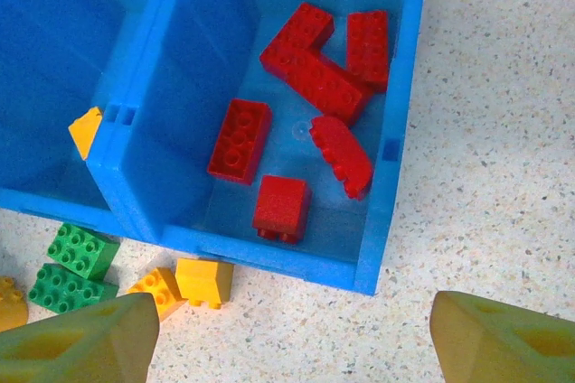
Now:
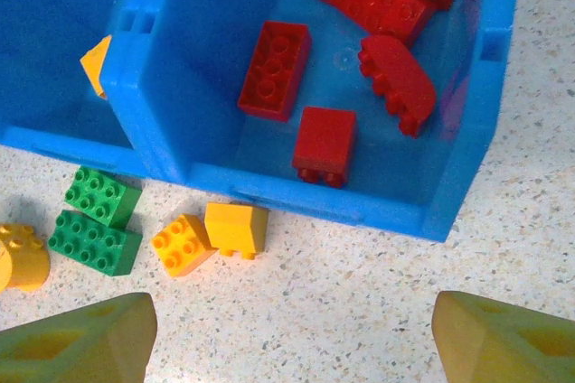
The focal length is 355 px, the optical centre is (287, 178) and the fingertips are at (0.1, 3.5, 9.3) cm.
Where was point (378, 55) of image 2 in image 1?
[325, 133]
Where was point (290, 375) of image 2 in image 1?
out of view
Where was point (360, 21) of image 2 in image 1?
[312, 101]
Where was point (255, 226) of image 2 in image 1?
[221, 279]
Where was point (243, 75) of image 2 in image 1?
[212, 145]
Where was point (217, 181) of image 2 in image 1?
[186, 241]
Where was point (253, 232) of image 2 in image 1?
[218, 285]
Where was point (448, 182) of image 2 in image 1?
[366, 250]
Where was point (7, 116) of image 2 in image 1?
[0, 180]
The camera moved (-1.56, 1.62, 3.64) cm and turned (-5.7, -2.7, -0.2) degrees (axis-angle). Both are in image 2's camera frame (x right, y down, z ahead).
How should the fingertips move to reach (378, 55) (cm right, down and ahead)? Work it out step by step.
Match in image 1: (325, 133)
Lens distortion: small
Without the rotation = (325, 133) rotated by (5.7, 2.7, 0.2) degrees = (343, 96)
Disparity in y = 96 - 55 = 41 px
Pixels from centre = 96 - 178 = -82 px
Depth = (focal length * move down - pixels from centre * move ahead) / disparity = (355 * 1.62 - (-82) * 3.64) / 41 = (575.1 - (-298.48)) / 41 = 873.58 / 41 = 21.3 cm
Right of the camera = (x - centre x) * depth / focal length = (378 - 287) * 21.3 / 355 = 5.5 cm
Down from the camera = (y - centre y) * depth / focal length = (55 - 178) * 21.3 / 355 = -7.4 cm
From the fingertips = (right, down, depth) - fingertips = (5.5, -7.4, 21.3) - (0.1, 3.5, 9.3) = (5.4, -10.9, 12.0) cm
Between the fingers? no
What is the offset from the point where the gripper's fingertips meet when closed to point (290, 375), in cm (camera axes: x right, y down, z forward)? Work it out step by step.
Match in image 1: out of view, so can't triangulate
Estimated depth ~ 22.3 cm
Right of the camera = (x - centre x) * depth / focal length = (290 - 287) * 22.3 / 355 = 0.2 cm
Down from the camera = (y - centre y) * depth / focal length = (375 - 178) * 22.3 / 355 = 12.4 cm
From the fingertips = (right, down, depth) - fingertips = (0.2, 12.4, 22.3) - (0.1, 3.5, 9.3) = (0.1, 8.9, 13.0) cm
Between the fingers? no
